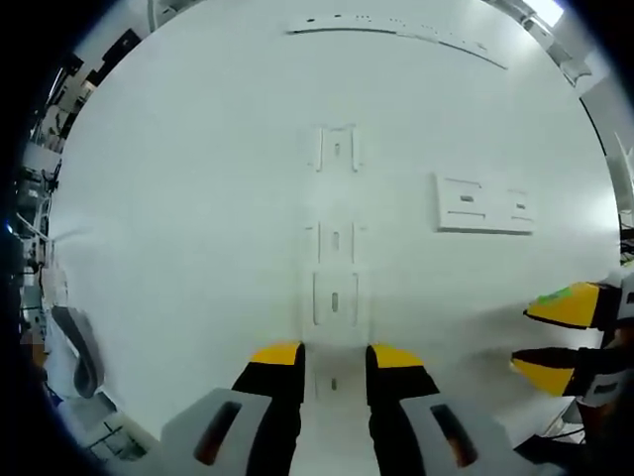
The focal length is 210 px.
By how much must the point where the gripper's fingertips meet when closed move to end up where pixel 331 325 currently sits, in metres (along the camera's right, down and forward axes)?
(0.003, 0.000, 0.002)

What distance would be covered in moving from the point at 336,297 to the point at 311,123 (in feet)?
0.397

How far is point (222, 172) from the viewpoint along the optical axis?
0.445ft

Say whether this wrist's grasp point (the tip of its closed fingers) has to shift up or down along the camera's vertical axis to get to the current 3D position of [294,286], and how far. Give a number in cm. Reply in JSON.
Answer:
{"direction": "up", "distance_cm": 2.5}

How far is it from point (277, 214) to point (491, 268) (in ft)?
0.515

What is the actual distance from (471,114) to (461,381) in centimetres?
22.4

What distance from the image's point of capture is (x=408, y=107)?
0.425 ft

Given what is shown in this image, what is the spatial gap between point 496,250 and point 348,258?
0.114 m

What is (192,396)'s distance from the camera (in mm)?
130

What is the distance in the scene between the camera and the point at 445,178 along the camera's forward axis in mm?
125

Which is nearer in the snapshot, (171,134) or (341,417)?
(341,417)

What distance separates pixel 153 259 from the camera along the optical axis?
13.7 cm

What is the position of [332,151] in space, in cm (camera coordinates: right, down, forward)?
(0.1, -6.3, 13.1)

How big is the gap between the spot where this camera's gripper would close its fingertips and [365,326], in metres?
0.024

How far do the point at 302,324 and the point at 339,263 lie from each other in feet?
0.151

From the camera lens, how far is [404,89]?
13.1 cm

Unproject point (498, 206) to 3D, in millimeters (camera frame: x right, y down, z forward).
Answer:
(129, -30, 121)

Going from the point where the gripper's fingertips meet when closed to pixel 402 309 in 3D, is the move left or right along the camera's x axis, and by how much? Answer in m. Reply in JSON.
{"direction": "right", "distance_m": 0.048}

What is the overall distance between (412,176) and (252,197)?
4.28 inches

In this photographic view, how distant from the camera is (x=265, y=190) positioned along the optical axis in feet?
0.435

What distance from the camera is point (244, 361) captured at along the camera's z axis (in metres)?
0.128

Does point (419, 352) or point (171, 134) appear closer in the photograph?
point (419, 352)

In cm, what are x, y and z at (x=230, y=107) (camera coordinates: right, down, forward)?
(-8.8, -12.0, 13.9)

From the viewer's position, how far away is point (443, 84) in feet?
0.423
